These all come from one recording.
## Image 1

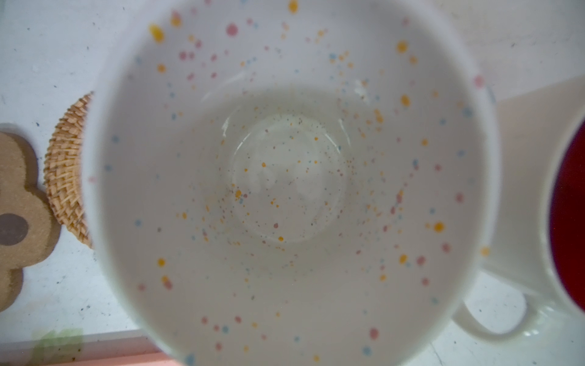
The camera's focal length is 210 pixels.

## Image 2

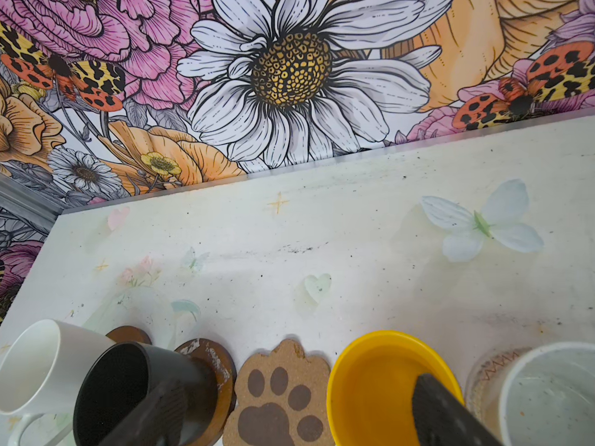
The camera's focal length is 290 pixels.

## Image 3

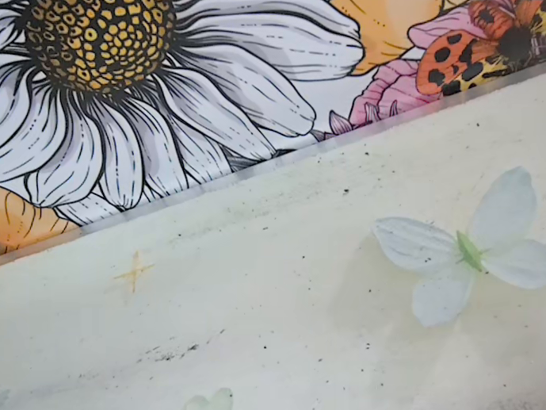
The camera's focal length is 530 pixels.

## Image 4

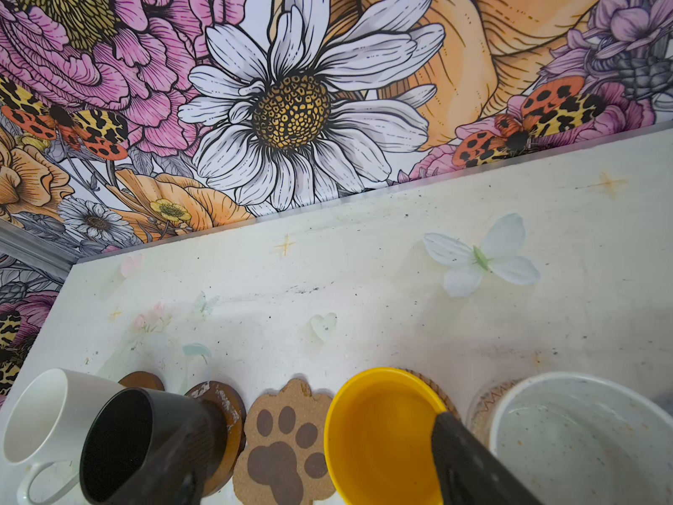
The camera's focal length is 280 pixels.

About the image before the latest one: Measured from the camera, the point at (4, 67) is 15.3 in away.
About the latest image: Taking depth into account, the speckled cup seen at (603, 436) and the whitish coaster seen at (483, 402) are 2.9 in apart.
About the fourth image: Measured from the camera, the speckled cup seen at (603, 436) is 7.8 in away.
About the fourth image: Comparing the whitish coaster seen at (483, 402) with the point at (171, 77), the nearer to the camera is the whitish coaster seen at (483, 402).
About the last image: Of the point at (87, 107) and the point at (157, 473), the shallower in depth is the point at (157, 473).
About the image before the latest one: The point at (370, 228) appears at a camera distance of 14.0 in.
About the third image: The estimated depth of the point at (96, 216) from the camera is 19.9 in.
